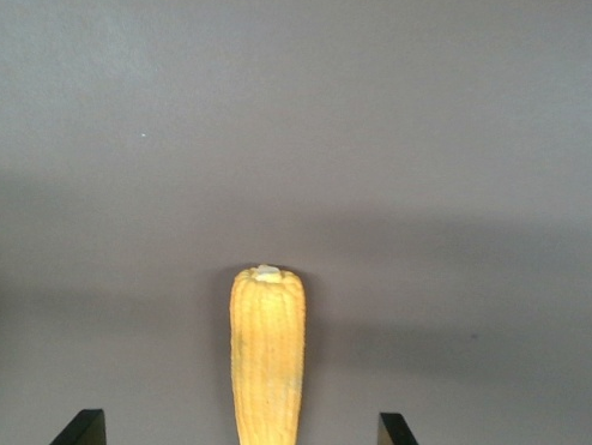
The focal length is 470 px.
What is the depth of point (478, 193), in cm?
31.6
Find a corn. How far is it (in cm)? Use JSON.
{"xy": [266, 294], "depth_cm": 29.7}
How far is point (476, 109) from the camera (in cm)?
30.3
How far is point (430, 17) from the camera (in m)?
0.291
